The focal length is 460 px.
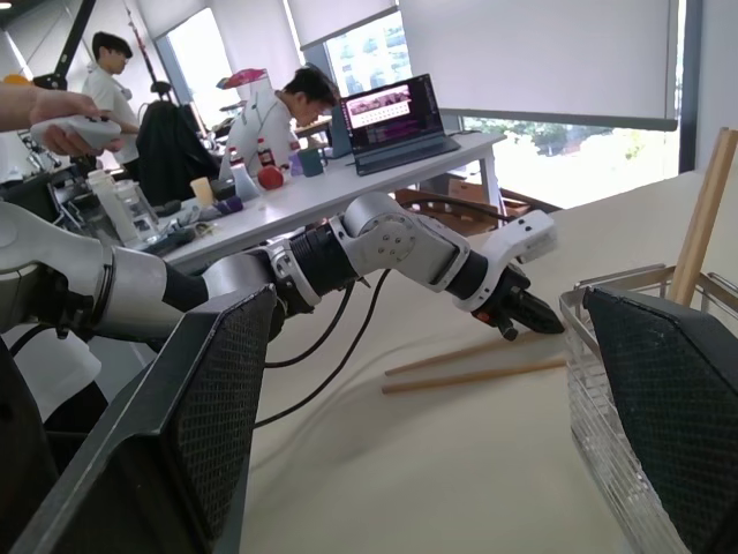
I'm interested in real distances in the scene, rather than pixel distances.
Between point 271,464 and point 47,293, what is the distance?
0.237 metres

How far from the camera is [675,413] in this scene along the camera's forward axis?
0.073 m

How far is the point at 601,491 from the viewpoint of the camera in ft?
1.036

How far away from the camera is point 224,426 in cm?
7.1

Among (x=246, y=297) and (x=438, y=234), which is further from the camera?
(x=438, y=234)

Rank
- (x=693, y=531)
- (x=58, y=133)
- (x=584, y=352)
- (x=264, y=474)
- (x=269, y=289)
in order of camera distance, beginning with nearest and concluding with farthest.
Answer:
(x=693, y=531) < (x=269, y=289) < (x=584, y=352) < (x=264, y=474) < (x=58, y=133)

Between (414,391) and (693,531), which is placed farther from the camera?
(414,391)

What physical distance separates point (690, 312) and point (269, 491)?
0.394 meters

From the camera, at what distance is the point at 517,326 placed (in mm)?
497

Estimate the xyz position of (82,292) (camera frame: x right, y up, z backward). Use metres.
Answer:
(-0.209, -0.012, -0.336)

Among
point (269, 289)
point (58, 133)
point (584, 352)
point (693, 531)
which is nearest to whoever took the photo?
point (693, 531)

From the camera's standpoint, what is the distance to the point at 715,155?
25.8cm

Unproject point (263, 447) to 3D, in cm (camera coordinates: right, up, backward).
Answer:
(-9.7, -16.7, -44.4)

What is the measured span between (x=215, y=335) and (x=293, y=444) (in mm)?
400

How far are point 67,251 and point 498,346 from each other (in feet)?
1.309

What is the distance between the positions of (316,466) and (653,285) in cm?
30.4

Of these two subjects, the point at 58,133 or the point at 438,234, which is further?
the point at 58,133

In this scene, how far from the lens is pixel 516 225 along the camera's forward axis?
467 millimetres

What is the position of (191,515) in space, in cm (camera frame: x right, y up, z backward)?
(-2.4, -3.4, -6.4)

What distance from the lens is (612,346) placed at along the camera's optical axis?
0.093 m

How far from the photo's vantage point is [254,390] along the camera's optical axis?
3.39 inches

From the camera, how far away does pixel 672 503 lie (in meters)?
0.074

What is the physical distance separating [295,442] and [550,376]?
24.9 centimetres
